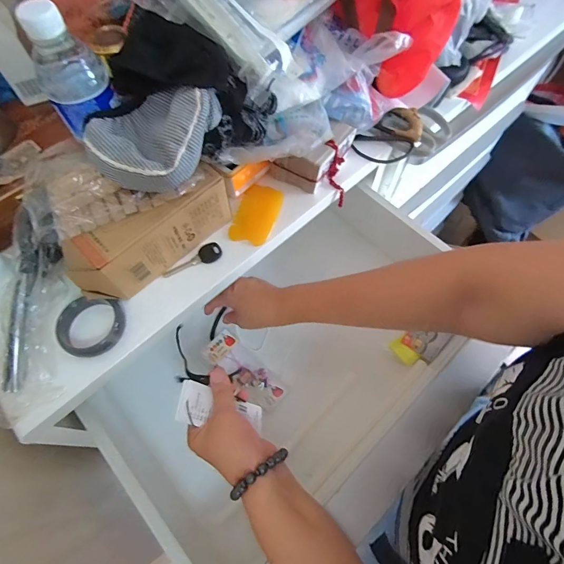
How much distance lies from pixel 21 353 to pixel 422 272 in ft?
1.340

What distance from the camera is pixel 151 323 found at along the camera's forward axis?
42.3cm

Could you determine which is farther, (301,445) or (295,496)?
(301,445)

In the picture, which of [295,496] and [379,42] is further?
[379,42]

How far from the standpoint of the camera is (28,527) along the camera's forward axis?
13.00 inches

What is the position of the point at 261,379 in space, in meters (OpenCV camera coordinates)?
(-0.030, 0.147, 0.528)

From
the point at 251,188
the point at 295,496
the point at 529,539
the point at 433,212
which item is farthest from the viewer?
the point at 433,212

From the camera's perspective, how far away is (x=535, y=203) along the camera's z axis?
109.9cm

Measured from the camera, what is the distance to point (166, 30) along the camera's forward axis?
0.346 metres

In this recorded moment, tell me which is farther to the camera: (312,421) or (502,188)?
(502,188)

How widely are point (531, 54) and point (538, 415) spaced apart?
767mm

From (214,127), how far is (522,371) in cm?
35.8

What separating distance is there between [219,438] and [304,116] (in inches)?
14.57

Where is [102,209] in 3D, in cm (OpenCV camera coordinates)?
(-18.3, -7.4, 35.9)

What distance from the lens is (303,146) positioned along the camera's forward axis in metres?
0.413

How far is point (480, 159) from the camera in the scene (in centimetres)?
100.6

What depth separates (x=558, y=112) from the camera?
0.995 m

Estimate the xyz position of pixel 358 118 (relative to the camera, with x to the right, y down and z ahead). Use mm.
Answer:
(101, -214, 462)

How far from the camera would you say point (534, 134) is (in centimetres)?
99.4

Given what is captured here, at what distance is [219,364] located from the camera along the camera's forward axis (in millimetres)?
532

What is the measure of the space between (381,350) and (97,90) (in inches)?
19.24

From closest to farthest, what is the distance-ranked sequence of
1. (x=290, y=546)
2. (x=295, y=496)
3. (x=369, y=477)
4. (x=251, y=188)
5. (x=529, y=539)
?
1. (x=529, y=539)
2. (x=290, y=546)
3. (x=295, y=496)
4. (x=369, y=477)
5. (x=251, y=188)

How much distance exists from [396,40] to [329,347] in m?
0.410
